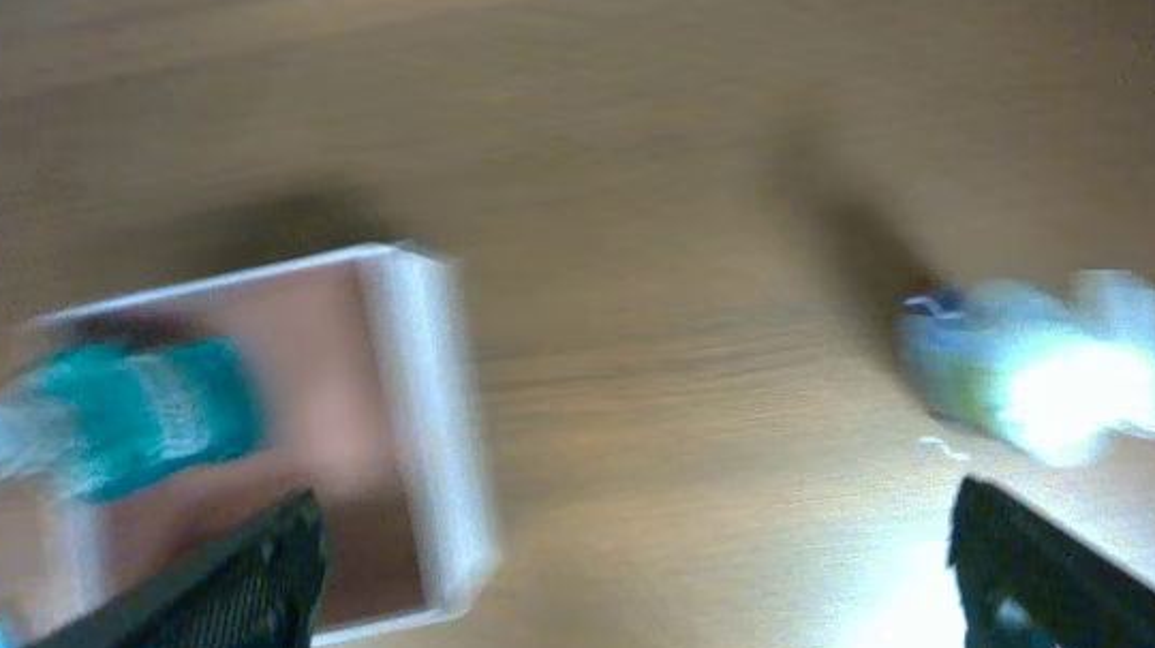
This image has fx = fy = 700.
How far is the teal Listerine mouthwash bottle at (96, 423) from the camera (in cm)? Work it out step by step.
Physical size ≈ 7.2 cm
Opposite edges: (71, 350), (121, 496)
Size in pixels = √((121 - 71)² + (496 - 350)²) = 154 px
Distance = focal length · physical size / size in pixels = 700 · 7.2 / 154 = 32.7 cm
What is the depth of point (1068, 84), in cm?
43.6
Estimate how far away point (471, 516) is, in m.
0.416
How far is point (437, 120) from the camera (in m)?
0.456
